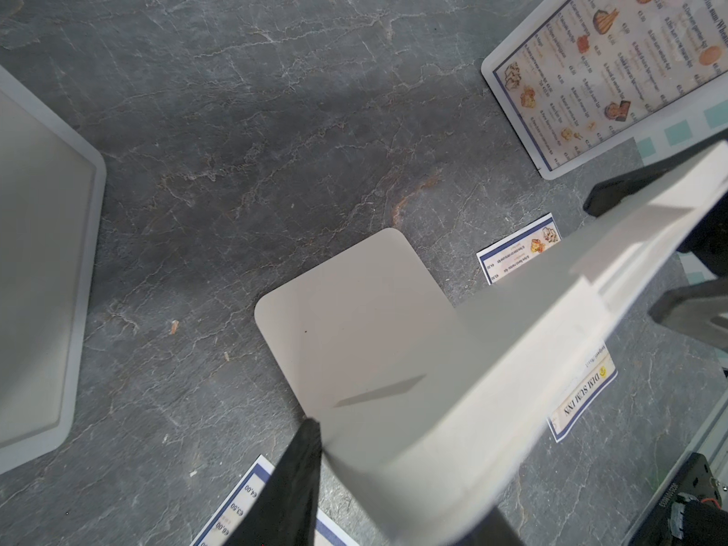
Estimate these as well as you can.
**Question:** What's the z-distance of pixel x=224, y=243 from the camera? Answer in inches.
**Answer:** Approximately 9.1 inches.

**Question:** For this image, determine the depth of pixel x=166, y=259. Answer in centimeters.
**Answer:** The camera is 21.4 centimeters from pixel x=166, y=259.

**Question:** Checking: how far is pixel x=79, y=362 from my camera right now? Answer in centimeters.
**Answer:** 18.6 centimeters, roughly.

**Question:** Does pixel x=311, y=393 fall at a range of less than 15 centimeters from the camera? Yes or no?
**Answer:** no

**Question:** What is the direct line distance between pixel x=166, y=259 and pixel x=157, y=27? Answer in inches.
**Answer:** Close to 6.8 inches.

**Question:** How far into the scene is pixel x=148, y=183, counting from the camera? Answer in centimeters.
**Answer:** Roughly 21.7 centimeters from the viewpoint.

